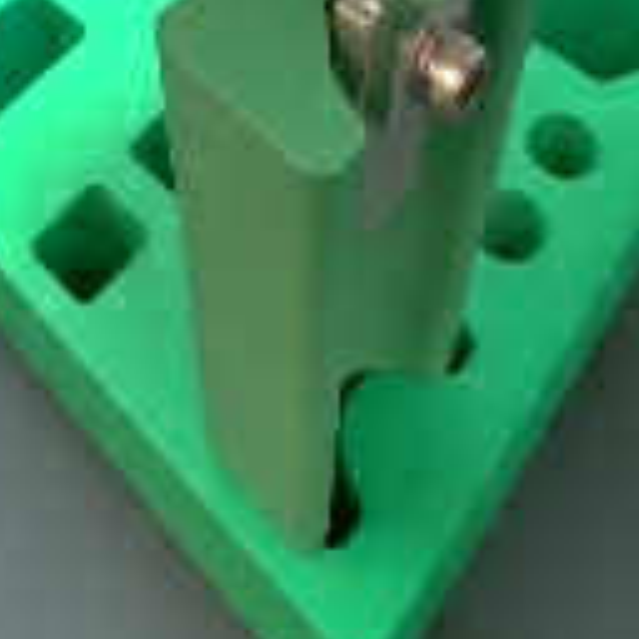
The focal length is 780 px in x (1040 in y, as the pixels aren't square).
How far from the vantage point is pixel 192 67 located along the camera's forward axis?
0.371 ft

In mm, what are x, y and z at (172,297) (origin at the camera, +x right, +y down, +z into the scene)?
(-41, -5, 216)

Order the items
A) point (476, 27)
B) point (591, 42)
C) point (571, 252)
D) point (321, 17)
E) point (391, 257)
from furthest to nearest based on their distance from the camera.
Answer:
point (591, 42) → point (571, 252) → point (391, 257) → point (476, 27) → point (321, 17)

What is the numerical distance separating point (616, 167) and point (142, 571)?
169mm

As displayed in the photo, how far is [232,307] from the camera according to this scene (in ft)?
0.464

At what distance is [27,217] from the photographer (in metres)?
0.229

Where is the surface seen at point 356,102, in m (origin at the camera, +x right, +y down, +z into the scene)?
(0.006, -0.025, 0.119)

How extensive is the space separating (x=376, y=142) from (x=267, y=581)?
0.094m

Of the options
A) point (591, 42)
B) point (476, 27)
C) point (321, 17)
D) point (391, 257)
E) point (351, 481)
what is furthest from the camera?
point (591, 42)

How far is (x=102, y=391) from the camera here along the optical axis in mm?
206

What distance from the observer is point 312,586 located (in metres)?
0.180

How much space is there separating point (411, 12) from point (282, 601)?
0.113m

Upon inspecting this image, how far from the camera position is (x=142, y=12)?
0.887 ft

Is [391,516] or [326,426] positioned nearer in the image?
[326,426]

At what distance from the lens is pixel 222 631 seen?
22.4cm

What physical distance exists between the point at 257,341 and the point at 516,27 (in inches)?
2.41

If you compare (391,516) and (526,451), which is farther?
(526,451)

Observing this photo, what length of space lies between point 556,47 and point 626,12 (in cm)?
2.6

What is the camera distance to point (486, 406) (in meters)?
0.202

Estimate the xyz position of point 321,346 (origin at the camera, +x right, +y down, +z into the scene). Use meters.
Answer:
(0.000, 0.003, 0.134)

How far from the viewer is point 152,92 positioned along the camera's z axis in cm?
25.3

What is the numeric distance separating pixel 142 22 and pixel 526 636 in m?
0.194

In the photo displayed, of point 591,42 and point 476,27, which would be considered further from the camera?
point 591,42
